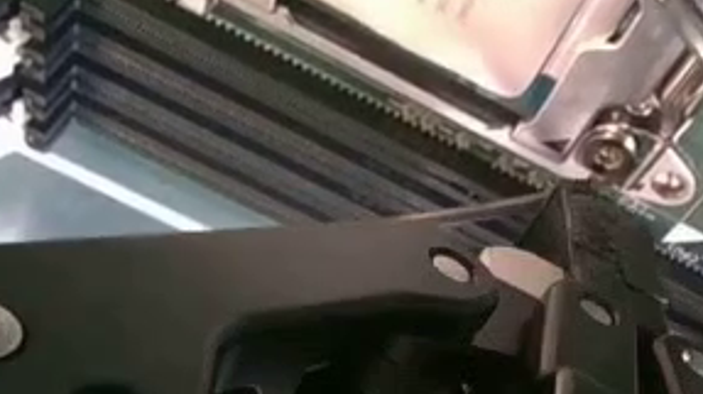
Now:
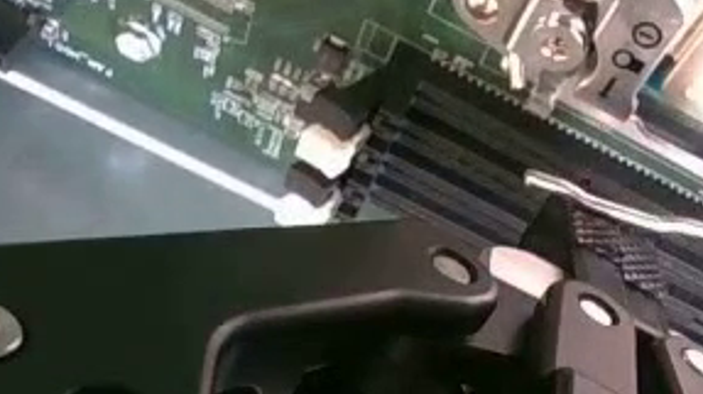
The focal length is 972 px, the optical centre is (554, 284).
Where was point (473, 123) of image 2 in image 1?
[143, 28]
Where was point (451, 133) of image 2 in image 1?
[126, 39]
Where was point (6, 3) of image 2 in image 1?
out of view
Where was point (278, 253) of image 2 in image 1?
on the gripper
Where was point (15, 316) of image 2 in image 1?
on the gripper
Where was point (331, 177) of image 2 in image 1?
out of view
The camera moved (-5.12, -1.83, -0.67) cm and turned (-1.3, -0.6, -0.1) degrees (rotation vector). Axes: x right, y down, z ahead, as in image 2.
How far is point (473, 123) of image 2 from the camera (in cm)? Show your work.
Same point in image 1: (143, 28)
Lens distortion: small
Corrected for the turn = (143, 28) rotated by (1.3, 0.6, 0.1) degrees = (153, 5)
Parallax in x = 153 - 473 = -320 px
Pixels from centre = 153 - 554 = -401 px
Depth = (focal length * move right - pixels from centre * move ahead) / parallax = (972 * (-5.12) - (-401) * (-0.67)) / (-320) = (-4976.64 - 268.67) / (-320) = -5245.31 / (-320) = 16.4 cm
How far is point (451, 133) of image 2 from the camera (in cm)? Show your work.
Same point in image 1: (126, 39)
Lens distortion: small
Corrected for the turn = (126, 39) rotated by (1.3, 0.6, 0.1) degrees = (136, 16)
Parallax in x = 136 - 451 = -315 px
Pixels from centre = 136 - 554 = -418 px
Depth = (focal length * move right - pixels from centre * move ahead) / parallax = (972 * (-5.12) - (-418) * (-0.67)) / (-315) = (-4976.64 - 280.06) / (-315) = -5256.7 / (-315) = 16.7 cm
